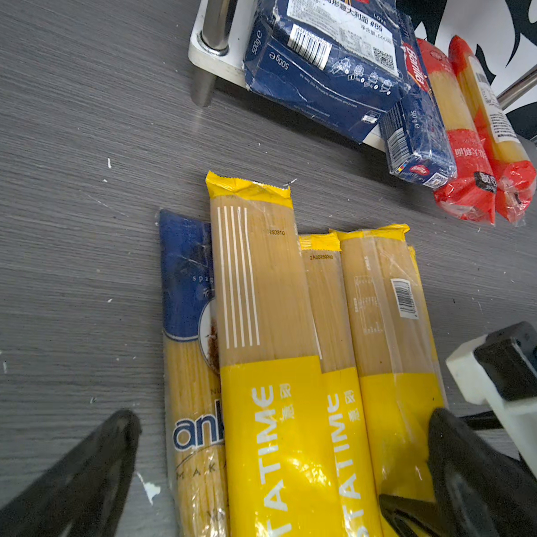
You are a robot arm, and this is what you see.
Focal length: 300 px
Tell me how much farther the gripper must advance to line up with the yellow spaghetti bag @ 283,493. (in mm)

About 46 mm

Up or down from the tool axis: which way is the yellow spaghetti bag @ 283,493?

Down

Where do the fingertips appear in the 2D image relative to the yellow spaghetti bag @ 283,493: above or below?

Above

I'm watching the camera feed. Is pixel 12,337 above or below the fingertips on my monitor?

Above

